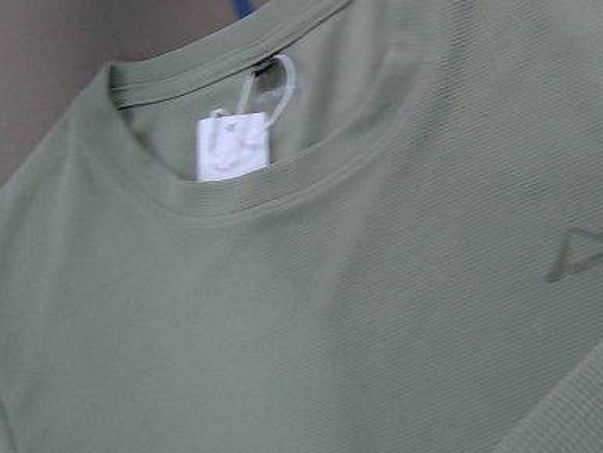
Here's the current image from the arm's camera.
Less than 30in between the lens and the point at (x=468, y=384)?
yes

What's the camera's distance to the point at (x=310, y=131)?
~35.8cm

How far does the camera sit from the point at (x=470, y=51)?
~32.7cm

